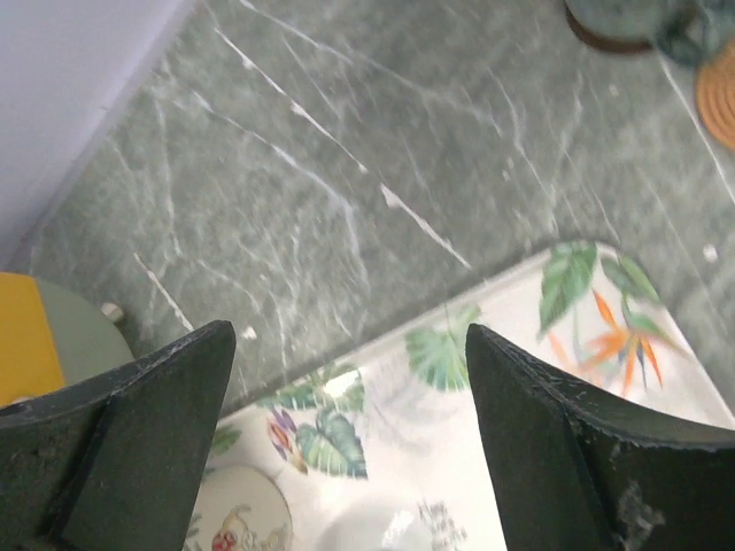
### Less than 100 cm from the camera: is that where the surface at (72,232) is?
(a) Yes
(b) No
a

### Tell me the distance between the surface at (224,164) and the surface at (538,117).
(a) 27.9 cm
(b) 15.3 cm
a

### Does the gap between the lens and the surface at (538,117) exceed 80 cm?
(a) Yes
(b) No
b

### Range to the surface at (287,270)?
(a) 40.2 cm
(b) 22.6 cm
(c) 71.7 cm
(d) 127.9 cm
a

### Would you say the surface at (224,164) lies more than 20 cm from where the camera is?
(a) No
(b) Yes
b

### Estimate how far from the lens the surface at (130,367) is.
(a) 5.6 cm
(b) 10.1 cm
b

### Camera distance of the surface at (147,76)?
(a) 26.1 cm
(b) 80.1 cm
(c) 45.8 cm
c

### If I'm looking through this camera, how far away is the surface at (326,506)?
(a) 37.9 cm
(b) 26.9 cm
a

